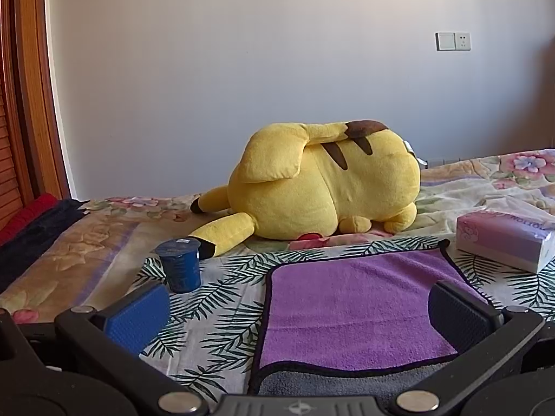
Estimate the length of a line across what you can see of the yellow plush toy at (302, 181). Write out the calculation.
Real span ≈ 20.8 cm
Opposite edges: (295, 123), (309, 233)
Apparent span = √((309 − 295)² + (233 − 123)²) = 111 px
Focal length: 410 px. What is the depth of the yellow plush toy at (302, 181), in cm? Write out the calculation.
Distance = focal length × real span / apparent span = 410 × 20.8 / 111 = 76.8 cm
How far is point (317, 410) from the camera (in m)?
0.058
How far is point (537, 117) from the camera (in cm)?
171.0
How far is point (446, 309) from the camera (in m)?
0.118
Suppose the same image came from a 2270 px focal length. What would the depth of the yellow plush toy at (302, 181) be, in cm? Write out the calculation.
Distance = focal length × real span / apparent span = 2270 × 20.8 / 111 = 425.4 cm
